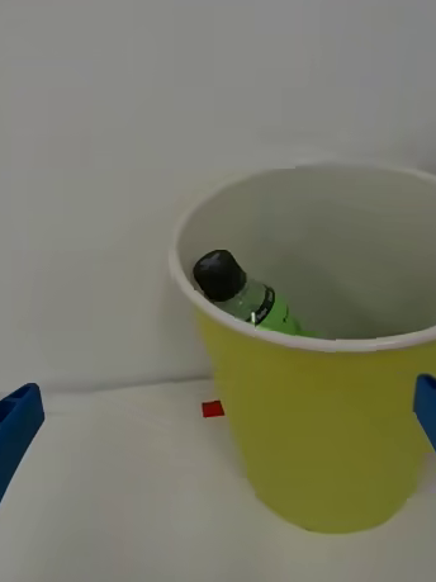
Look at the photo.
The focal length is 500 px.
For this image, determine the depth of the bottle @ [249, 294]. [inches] 13 in
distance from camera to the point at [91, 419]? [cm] 51 cm
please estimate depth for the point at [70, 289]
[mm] 456 mm
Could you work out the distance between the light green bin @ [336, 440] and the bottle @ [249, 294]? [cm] 10 cm
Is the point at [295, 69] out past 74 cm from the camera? nope
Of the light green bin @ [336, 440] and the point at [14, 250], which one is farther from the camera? the point at [14, 250]
